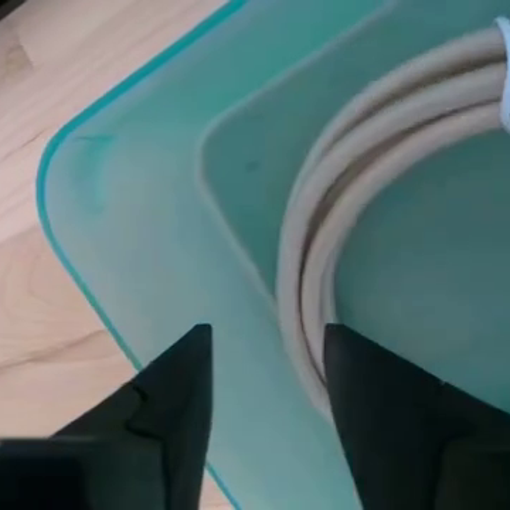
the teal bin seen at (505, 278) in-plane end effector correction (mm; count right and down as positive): 65, -9
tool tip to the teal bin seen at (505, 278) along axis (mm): 16
